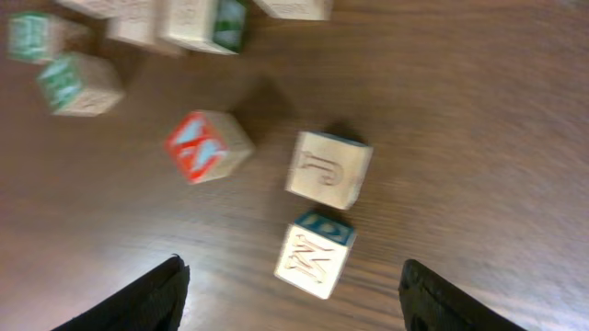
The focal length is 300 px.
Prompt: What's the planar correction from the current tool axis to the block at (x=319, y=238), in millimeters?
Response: right 14; down 24

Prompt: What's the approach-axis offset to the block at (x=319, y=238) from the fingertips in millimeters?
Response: 48

